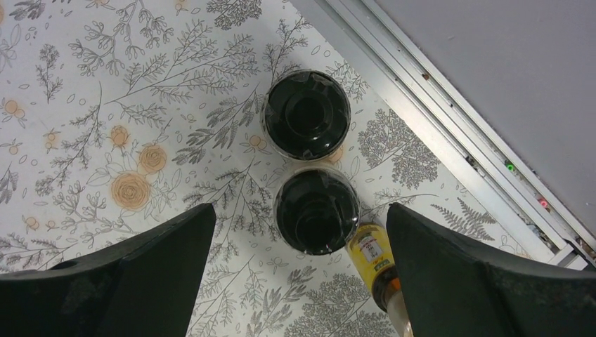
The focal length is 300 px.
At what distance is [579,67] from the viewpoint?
300 millimetres

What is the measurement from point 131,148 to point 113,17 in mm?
126

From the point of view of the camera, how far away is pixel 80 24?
288 millimetres

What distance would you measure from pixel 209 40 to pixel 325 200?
209mm

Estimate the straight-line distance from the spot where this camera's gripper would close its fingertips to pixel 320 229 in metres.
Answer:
0.023

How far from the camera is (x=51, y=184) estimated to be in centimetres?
30.3

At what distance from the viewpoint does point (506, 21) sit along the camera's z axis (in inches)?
11.73

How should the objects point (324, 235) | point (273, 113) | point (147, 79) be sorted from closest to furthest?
point (324, 235), point (273, 113), point (147, 79)

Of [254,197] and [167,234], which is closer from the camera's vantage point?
[167,234]

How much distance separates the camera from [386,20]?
32.7 centimetres

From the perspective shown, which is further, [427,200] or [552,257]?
[552,257]

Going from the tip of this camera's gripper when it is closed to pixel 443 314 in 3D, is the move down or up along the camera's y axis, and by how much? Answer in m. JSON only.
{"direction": "down", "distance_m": 0.024}

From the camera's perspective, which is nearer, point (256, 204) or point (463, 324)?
point (463, 324)

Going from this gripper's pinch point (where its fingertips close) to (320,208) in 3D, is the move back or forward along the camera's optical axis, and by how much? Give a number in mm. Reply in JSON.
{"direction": "forward", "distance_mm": 19}

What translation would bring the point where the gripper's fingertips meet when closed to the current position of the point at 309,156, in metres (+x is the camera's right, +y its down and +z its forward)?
(0.006, -0.029, 0.048)

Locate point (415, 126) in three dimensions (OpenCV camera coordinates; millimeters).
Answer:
(117, -47, 311)

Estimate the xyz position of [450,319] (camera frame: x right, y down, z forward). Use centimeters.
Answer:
(4.3, 4.2, 8.5)

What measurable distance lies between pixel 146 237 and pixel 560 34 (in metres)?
0.397

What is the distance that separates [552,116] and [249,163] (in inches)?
12.55

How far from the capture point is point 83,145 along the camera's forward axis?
300 millimetres

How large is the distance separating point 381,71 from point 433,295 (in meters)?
0.260

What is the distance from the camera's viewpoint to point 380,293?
0.204 metres

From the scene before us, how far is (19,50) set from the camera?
29.0 centimetres

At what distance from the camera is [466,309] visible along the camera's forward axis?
0.077 m

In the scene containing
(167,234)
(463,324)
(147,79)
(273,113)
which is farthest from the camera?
(147,79)

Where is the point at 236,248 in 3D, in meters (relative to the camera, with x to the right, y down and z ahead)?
(-0.066, 0.079, 0.313)

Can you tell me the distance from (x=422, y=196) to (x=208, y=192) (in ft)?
0.712
